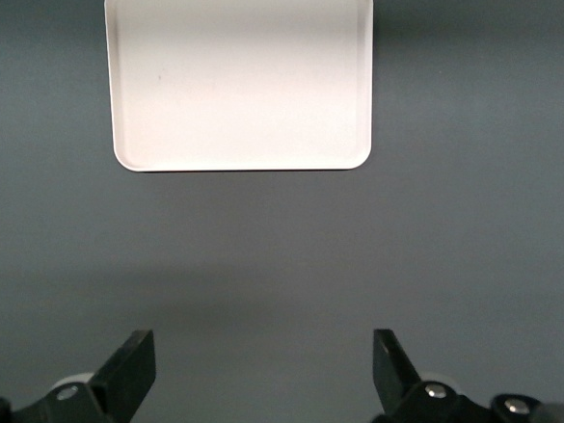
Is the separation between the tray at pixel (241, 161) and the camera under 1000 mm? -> yes
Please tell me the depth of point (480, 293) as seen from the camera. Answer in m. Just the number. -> 0.578
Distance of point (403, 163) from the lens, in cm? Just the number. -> 54.9
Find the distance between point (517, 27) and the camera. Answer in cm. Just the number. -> 52.3
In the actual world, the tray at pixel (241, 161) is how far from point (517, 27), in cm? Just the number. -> 44.0
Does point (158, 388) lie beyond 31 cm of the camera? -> yes
